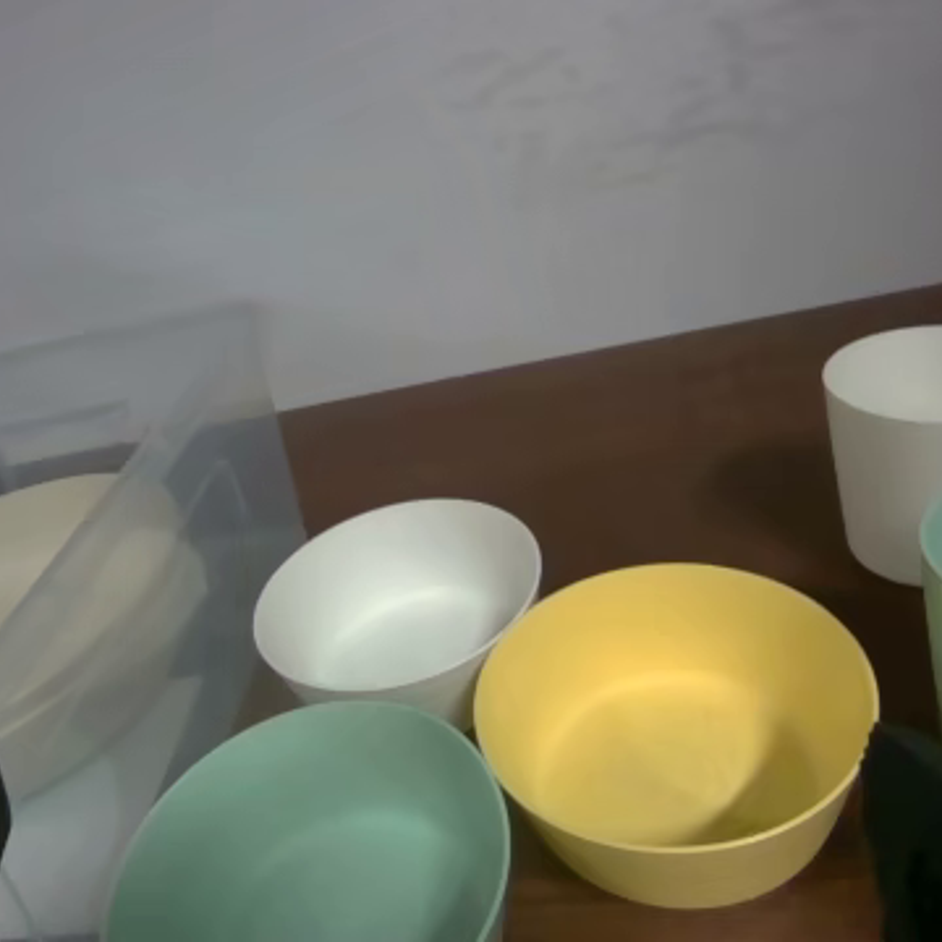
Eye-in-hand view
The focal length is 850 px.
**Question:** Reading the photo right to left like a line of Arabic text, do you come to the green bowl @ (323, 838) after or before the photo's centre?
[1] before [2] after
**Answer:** [2] after

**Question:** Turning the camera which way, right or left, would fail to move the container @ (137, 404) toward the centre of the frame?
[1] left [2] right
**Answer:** [2] right

